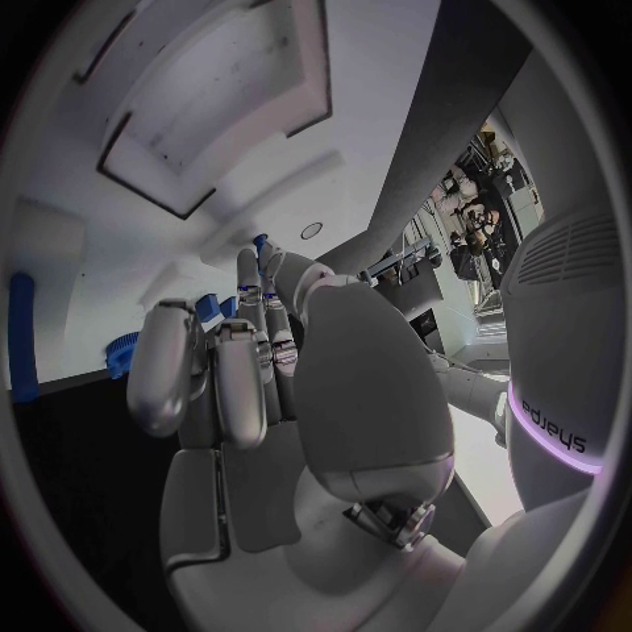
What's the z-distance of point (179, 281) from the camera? Approximately 4.7 inches
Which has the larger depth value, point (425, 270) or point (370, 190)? Point (425, 270)
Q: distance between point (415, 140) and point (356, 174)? Approximately 2.5 inches
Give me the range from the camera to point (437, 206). Approximately 86.4 inches
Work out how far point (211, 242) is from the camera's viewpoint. Approximately 4.2 inches
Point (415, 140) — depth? Approximately 4.3 inches
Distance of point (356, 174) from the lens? Approximately 4.8 inches
